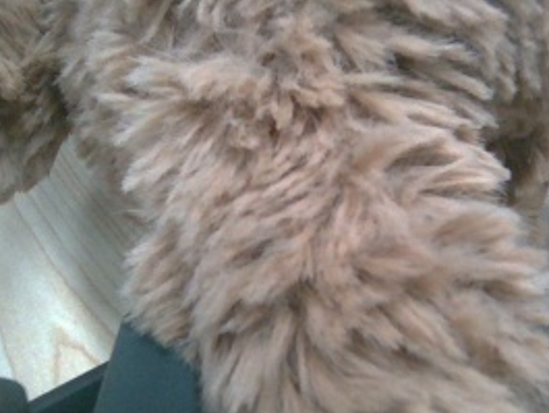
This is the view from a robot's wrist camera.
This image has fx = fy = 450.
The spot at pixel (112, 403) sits 6 cm from the camera.
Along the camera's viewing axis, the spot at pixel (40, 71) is 11 cm out.
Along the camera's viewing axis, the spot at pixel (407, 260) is 6 cm out.
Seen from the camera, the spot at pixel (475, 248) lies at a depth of 6 cm.
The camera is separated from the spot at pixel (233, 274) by 6 cm.
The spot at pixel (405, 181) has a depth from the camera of 7 cm.
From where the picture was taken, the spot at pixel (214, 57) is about 7 cm away.
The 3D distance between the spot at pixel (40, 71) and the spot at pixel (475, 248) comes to 10 cm.
